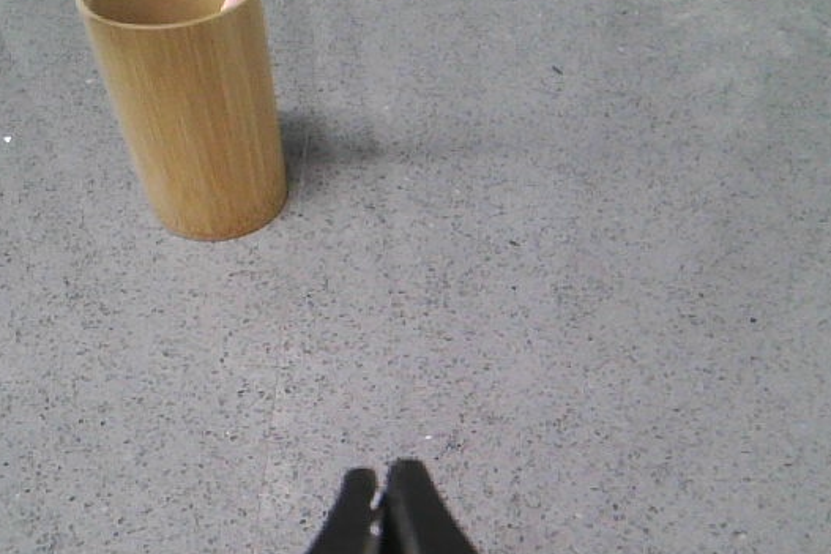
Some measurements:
What does the arm have to do, in the gripper's frame, to bring its fingertips to the bamboo holder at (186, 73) (cm)?
left: 9.4 centimetres, up: 4.8 centimetres, forward: 26.9 centimetres

